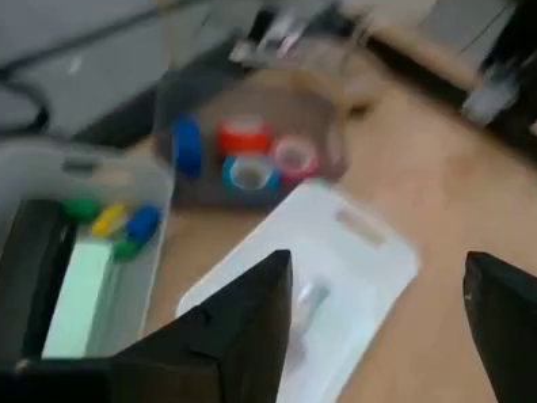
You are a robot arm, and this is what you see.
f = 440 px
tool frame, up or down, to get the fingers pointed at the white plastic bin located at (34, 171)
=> down
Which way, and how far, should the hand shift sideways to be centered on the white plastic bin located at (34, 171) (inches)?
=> left: 10.5
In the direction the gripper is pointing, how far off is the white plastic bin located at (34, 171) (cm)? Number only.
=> 25.8
